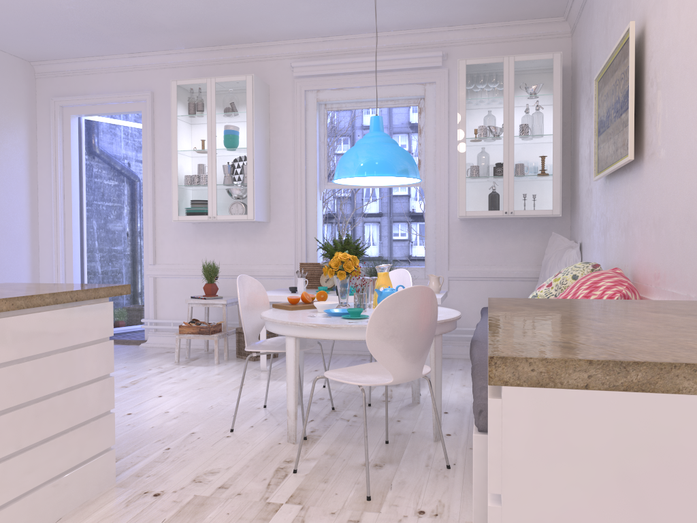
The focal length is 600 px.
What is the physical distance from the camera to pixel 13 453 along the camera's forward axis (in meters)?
2.05

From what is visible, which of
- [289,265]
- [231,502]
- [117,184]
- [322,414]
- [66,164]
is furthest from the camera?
[117,184]

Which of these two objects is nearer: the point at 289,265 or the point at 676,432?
the point at 676,432

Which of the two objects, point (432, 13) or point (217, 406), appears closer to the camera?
point (217, 406)

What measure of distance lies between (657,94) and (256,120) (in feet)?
12.0

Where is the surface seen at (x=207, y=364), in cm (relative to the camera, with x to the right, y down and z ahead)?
(-120, 88, 514)

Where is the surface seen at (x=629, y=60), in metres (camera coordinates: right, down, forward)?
(1.29, -0.92, 2.77)

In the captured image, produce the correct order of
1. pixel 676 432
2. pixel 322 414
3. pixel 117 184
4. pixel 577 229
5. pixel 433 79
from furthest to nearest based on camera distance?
1. pixel 117 184
2. pixel 433 79
3. pixel 577 229
4. pixel 322 414
5. pixel 676 432

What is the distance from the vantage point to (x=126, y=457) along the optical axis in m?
2.90

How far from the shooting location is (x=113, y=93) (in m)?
6.10

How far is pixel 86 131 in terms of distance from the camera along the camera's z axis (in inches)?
259

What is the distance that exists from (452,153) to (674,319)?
4.20 meters

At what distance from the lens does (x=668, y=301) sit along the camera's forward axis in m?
1.78

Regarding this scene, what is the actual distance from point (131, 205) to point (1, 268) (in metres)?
1.58

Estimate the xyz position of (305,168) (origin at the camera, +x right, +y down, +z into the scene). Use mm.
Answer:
(-410, -882, 5730)

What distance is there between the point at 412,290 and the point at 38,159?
5.39 meters

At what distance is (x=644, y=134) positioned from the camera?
2.75m

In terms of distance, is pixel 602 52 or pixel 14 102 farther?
pixel 14 102

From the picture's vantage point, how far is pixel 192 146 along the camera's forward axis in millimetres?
5544

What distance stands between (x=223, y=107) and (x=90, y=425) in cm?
368

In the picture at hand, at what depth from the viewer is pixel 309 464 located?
2.79 meters

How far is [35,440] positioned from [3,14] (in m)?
4.29

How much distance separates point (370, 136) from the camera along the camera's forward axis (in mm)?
3712
